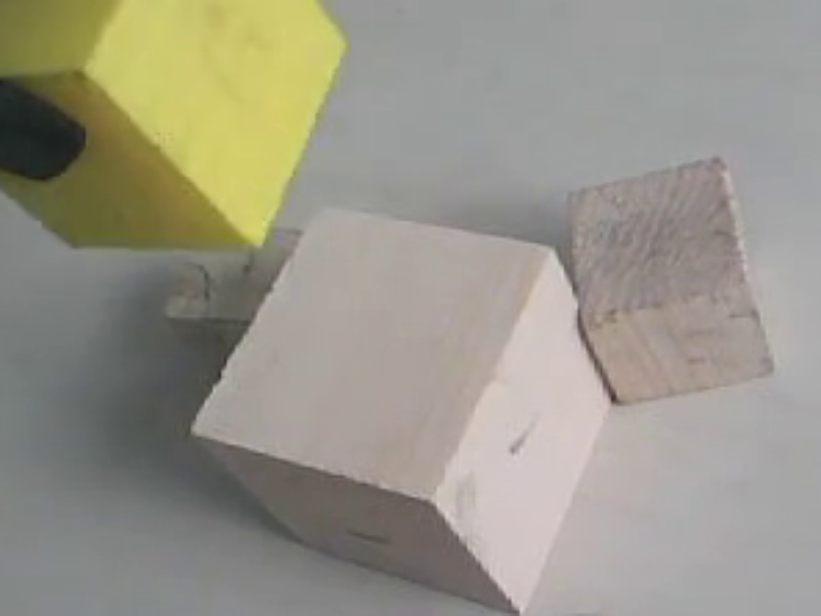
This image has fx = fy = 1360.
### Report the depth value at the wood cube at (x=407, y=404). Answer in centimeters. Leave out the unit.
35.8

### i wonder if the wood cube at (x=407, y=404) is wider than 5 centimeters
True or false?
True

